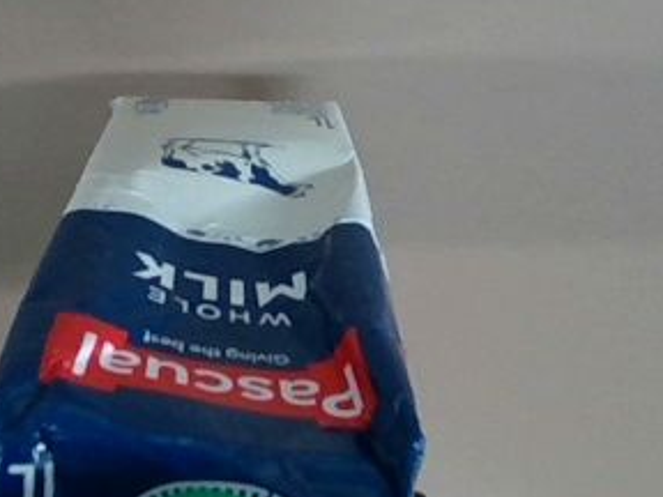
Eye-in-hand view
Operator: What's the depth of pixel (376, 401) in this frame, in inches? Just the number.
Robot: 5.7
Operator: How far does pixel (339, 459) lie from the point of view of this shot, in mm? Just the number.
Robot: 132
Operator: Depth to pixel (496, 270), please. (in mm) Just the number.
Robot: 338
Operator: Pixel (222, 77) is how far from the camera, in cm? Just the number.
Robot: 29.7
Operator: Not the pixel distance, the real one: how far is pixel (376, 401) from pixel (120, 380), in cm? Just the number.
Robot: 4.1
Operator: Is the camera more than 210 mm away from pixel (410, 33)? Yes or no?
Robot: yes
